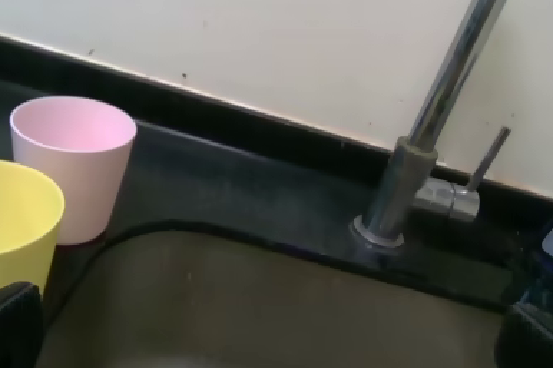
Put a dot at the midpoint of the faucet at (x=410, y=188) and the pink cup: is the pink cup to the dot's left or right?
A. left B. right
A.
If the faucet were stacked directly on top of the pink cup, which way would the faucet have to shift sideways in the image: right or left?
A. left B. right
A.
